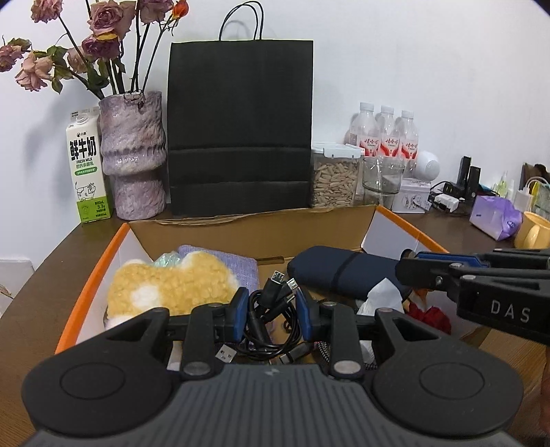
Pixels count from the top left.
Q: how far is the point at (162,182) from the point at (103,268) in real life
Tell me briefly.
A: Looks like 325 millimeters.
Q: Estimate depth: the point at (306,303). Answer in a sentence.
A: It's roughly 116 millimeters from the lens.
Q: Which has the larger depth value, the point at (162,182) or the point at (131,151)? Answer in a sentence.
A: The point at (162,182) is further away.
Q: Estimate how far from the lens the point at (408,179) is. Tell me briefly.
A: Roughly 545 millimeters from the viewpoint.
Q: Find the distance between the point at (362,162) and the point at (131,151). Tell me briefly.
A: Estimated: 441 millimeters.
